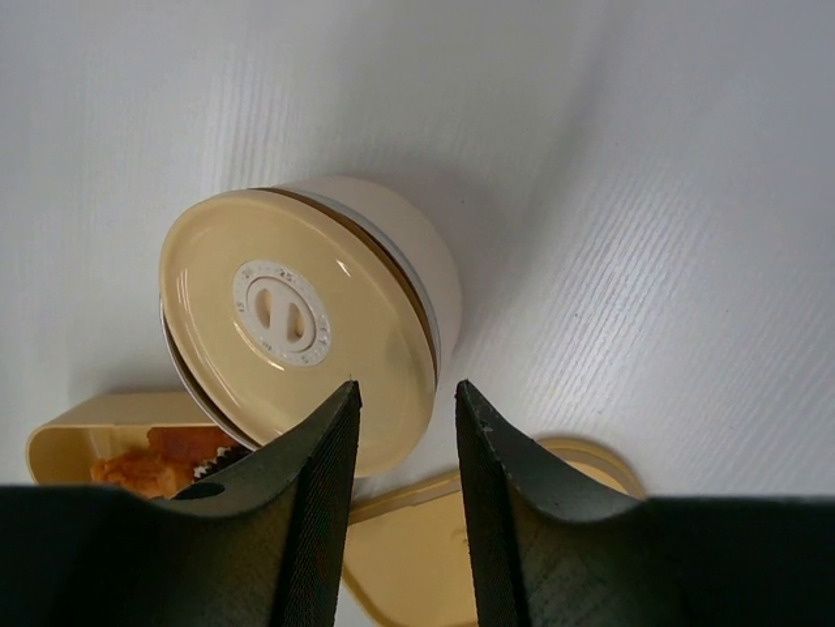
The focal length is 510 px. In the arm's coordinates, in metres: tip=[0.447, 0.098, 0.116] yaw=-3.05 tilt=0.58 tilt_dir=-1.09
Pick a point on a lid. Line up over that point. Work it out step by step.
Lid: at (282, 310)
Where the gripper would land: (419, 361)
Gap right in the picture ≈ -0.050 m
Gap up in the picture ≈ 0.012 m
Picture right, in the arm's axes = (cos(yaw), sin(yaw)) = (cos(-3.05), sin(-3.05)) = (-0.996, -0.091)
Picture up, in the arm's axes = (-sin(yaw), cos(yaw)) = (0.091, -0.996)
Move = gap right · picture right + gap up · picture up = -0.050 · (-0.996, -0.091) + 0.012 · (0.091, -0.996) = (0.051, -0.007) m
Target = tip + move = (0.447, 0.098) + (0.051, -0.007) = (0.498, 0.091) m
Length of the move = √(0.051² + (-0.007)²) = 0.051 m
Lined up already (within 0.02 m)? 0.051 ≥ 0.02, so no
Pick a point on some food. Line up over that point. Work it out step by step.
Food: at (154, 470)
Where the gripper would land: (419, 361)
Gap right in the picture ≈ -0.177 m
Gap up in the picture ≈ -0.121 m
Picture right, in the arm's axes = (cos(yaw), sin(yaw)) = (cos(-3.05), sin(-3.05)) = (-0.996, -0.091)
Picture up, in the arm's axes = (-sin(yaw), cos(yaw)) = (0.091, -0.996)
Move = gap right · picture right + gap up · picture up = -0.177 · (-0.996, -0.091) + (-0.121) · (0.091, -0.996) = (0.165, 0.137) m
Target = tip + move = (0.447, 0.098) + (0.165, 0.137) = (0.612, 0.235) m
Length of the move = √(0.165² + 0.137²) = 0.214 m
Lined up already (within 0.02 m)? 0.214 ≥ 0.02, so no
